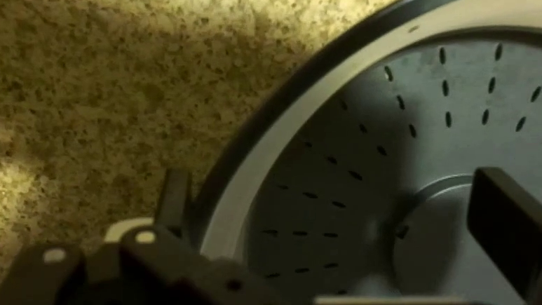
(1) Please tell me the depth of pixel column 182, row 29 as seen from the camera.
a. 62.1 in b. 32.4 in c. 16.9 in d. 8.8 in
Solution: d
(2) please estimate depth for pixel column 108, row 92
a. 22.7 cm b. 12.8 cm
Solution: a
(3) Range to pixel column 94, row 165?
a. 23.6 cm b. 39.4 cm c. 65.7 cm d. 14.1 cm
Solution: a
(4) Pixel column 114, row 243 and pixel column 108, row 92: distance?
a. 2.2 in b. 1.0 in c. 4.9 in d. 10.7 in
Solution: c
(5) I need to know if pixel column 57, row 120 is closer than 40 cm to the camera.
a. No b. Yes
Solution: b
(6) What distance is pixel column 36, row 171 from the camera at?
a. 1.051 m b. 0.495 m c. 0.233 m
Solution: c
